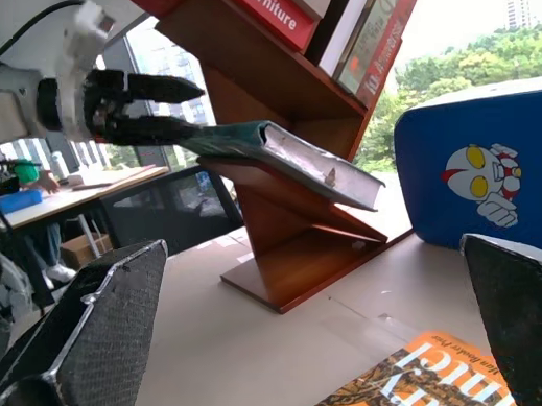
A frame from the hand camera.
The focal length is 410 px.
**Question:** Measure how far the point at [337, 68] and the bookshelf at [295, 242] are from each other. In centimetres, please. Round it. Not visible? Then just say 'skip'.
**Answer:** Estimated: 25 centimetres.

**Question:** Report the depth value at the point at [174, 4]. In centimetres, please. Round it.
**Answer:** Roughly 41 centimetres from the viewpoint.

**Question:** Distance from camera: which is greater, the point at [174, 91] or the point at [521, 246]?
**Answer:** The point at [174, 91] is the more distant one.

